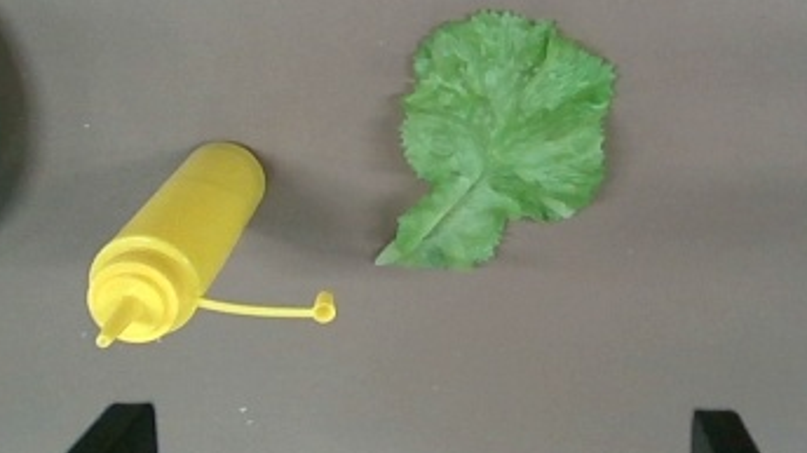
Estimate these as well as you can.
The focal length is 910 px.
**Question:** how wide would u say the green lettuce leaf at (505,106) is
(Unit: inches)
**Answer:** Somewhere near 4.4 inches.

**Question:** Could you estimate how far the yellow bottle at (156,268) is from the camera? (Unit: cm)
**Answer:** Estimated at 37.7 centimeters.

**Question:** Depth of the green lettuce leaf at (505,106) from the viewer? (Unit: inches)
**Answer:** The camera is 19.5 inches from the green lettuce leaf at (505,106).

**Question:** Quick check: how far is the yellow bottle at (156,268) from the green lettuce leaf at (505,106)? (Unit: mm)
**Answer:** Estimated: 200 millimeters.

